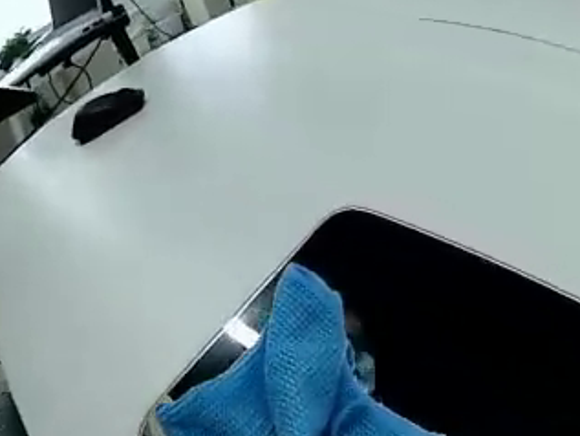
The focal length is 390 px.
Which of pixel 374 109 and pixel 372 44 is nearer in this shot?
pixel 374 109

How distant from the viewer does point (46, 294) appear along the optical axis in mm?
224

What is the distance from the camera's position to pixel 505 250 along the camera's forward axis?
0.541 feet

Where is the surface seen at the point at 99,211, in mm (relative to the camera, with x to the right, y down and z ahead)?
(-149, -9, 277)

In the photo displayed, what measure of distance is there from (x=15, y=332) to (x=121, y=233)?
0.344 feet

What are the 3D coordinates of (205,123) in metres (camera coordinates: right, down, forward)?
(-0.075, -0.087, 0.337)

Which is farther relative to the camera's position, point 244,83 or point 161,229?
point 244,83

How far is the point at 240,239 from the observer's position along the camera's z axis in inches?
8.34

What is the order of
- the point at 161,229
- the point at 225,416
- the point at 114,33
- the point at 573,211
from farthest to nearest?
the point at 114,33 > the point at 161,229 > the point at 573,211 > the point at 225,416

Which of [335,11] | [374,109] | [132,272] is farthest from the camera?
[335,11]

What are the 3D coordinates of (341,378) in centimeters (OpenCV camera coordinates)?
(1.6, 4.7, 10.6)

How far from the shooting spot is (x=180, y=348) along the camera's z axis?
0.167 m

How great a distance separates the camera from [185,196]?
0.843ft

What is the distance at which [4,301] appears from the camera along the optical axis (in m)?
0.234

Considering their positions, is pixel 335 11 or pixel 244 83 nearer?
pixel 244 83

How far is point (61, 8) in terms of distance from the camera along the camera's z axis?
2.383 ft

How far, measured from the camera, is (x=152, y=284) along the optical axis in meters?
0.203

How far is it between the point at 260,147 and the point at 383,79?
135 millimetres

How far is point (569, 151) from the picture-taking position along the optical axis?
0.679 feet

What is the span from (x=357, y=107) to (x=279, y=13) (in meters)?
0.453

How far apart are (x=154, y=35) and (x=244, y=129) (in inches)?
182.92

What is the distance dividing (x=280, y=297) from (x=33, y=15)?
13.968 feet

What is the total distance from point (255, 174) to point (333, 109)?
0.094m
